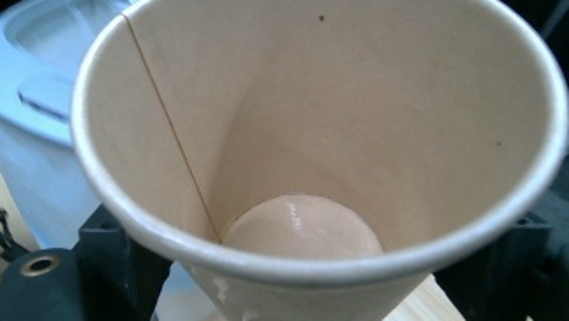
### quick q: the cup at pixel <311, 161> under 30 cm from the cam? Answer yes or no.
Yes.

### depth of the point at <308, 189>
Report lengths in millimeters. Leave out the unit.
165

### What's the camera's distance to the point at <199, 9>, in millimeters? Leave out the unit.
87

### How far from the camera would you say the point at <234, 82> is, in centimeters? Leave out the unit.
11.0

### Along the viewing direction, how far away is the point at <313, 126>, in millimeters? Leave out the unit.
135

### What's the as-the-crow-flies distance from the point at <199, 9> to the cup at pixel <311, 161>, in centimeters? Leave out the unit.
8.0

